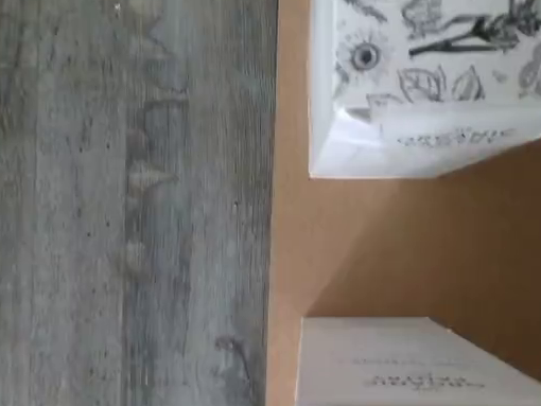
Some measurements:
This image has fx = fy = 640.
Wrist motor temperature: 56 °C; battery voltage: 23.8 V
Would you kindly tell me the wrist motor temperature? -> The wrist motor temperature is 56 °C.
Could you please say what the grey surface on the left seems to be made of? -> It seems to be made of wood or a wood-look material, with a visible grain.
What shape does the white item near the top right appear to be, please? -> It appears to be box-shaped, with flat sides and straight edges.
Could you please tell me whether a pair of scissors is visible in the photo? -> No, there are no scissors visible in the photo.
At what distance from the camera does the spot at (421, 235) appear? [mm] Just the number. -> 325
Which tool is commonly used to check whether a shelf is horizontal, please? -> A spirit level.
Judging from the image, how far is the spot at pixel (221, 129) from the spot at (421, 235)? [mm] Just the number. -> 148
